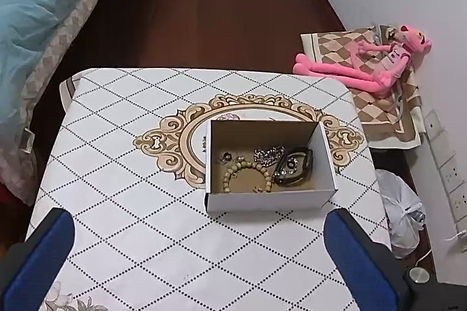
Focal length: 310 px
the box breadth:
13.7cm
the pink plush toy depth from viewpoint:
76.0cm
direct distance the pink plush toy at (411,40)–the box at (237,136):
72.4cm
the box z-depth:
48.1cm
